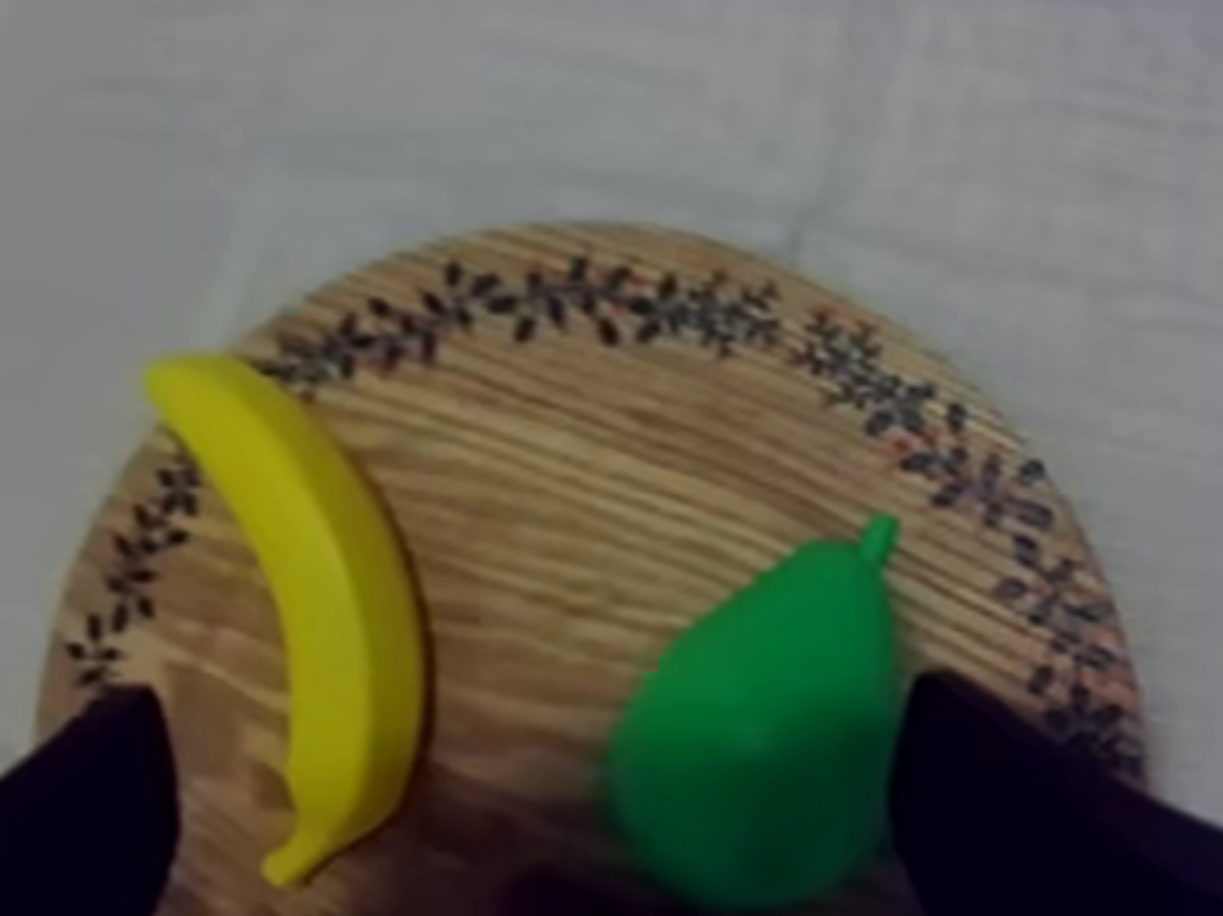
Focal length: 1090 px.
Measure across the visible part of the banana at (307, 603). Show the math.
Physical size ≈ 13.6 cm
Edge pixels: (250, 366), (363, 833)
Apparent size = √((363 − 250)² + (833 − 366)²) = 480 px
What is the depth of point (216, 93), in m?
0.382
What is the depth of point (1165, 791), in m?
0.241
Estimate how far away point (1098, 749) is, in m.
0.238
